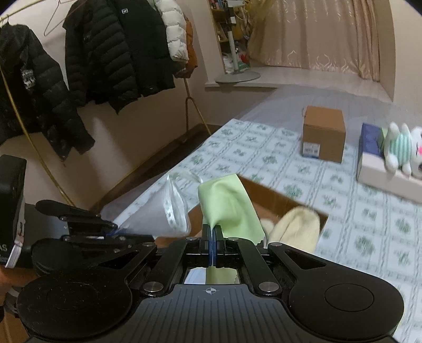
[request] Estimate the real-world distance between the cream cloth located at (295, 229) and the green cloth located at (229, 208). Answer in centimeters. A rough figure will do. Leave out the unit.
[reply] 16
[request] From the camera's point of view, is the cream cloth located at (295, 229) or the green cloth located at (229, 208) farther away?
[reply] cream cloth
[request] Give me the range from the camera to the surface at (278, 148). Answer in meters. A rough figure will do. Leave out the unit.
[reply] 0.57
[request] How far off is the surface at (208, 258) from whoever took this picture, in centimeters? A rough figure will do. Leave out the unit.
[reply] 10
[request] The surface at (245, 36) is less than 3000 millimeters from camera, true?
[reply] yep
